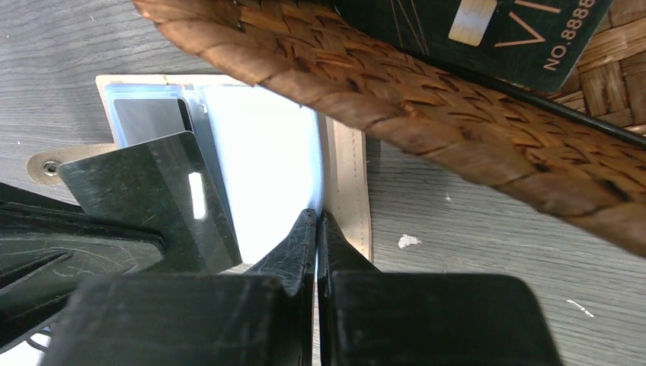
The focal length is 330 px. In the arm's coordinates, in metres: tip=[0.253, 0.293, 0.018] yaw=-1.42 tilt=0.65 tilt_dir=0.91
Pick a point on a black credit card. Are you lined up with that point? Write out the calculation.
Black credit card: at (516, 40)
Where the gripper would land if lowered vertically: (324, 214)
Error right in the image ≈ 0.064 m
Error up in the image ≈ 0.075 m
Image right, in the arm's axes = (cos(yaw), sin(yaw)) = (cos(-1.42), sin(-1.42)) = (0.150, -0.989)
Image up, in the arm's axes = (-sin(yaw), cos(yaw)) = (0.989, 0.150)
Move = error right × image right + error up × image up = 0.064 × (0.150, -0.989) + 0.075 × (0.989, 0.150) = (0.084, -0.052) m
Goal = tip + move = (0.253, 0.293) + (0.084, -0.052) = (0.337, 0.241) m
Distance to move = √(0.084² + (-0.052)²) = 0.099 m
Lined up (within 0.02 m)? 0.099 ≥ 0.02, so no
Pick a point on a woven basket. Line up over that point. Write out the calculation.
Woven basket: at (281, 43)
Where the gripper would land if lowered vertically: (324, 214)
Error right in the image ≈ 0.029 m (as if seen from straight overhead; perspective puts the point's pixel left of the landing spot)
Error up in the image ≈ 0.076 m
Image right, in the arm's axes = (cos(yaw), sin(yaw)) = (cos(-1.42), sin(-1.42)) = (0.150, -0.989)
Image up, in the arm's axes = (-sin(yaw), cos(yaw)) = (0.989, 0.150)
Move = error right × image right + error up × image up = 0.029 × (0.150, -0.989) + 0.076 × (0.989, 0.150) = (0.080, -0.017) m
Goal = tip + move = (0.253, 0.293) + (0.080, -0.017) = (0.333, 0.276) m
Distance to move = √(0.080² + (-0.017)²) = 0.082 m
Already lined up (within 0.02 m)? 0.082 ≥ 0.02, so no
